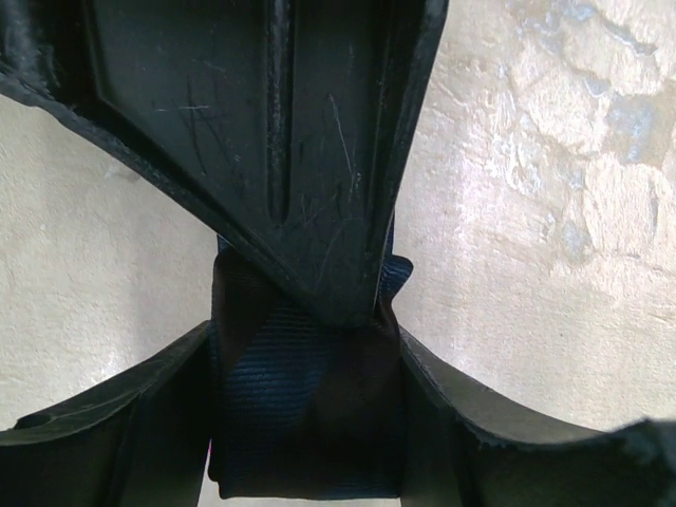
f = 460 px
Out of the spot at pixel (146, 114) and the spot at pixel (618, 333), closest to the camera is the spot at pixel (146, 114).
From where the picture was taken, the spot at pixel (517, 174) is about 16.0 cm away.
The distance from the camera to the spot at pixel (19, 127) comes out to 14.0 cm.
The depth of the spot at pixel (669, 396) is 17.4 cm.
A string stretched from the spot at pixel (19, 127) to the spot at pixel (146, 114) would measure 9.2 cm.
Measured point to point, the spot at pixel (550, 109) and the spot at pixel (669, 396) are 11.7 cm apart.
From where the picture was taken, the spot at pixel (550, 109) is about 16.0 cm away.
